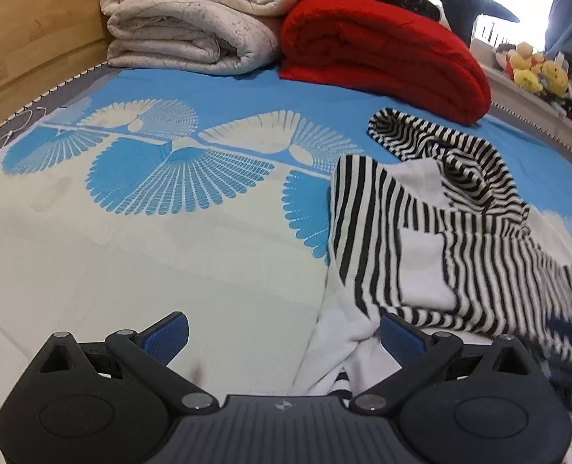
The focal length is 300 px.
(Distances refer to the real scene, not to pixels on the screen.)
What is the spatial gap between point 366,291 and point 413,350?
147 mm

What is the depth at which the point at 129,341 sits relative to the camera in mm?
84

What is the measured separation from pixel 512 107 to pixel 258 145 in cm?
126.3

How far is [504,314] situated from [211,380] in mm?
300

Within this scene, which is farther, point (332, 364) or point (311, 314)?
point (311, 314)

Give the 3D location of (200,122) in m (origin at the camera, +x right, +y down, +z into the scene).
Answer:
(-0.152, -0.198, 0.485)

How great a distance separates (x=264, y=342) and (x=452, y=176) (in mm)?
364

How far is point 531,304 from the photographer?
0.841 ft

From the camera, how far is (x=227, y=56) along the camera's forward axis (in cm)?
67.4

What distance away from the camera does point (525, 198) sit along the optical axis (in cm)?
45.5

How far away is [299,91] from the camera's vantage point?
2.097 ft

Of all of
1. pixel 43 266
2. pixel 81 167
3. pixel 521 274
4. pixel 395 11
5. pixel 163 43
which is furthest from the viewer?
pixel 163 43

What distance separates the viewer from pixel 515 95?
91.3cm

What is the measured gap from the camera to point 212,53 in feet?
2.15

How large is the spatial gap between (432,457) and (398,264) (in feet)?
0.84

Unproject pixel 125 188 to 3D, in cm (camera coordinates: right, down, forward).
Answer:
(-21.0, -5.9, 34.2)

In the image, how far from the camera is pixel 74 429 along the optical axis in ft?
0.12

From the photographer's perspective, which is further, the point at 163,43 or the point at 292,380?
the point at 163,43

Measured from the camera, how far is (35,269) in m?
0.24

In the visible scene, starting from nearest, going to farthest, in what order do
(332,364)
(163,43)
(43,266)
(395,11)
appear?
(332,364) < (43,266) < (395,11) < (163,43)

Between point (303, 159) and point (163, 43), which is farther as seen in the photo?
point (163, 43)

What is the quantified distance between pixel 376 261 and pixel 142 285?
0.730 feet

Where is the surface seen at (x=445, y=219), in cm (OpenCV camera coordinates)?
(20.7, -1.8, 34.1)
